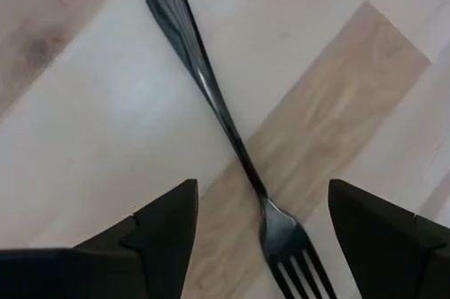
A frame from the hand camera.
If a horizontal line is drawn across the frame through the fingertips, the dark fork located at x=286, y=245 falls below it.
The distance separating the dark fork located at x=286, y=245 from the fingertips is 4.1 cm.
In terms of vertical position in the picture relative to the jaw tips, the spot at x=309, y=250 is further down.
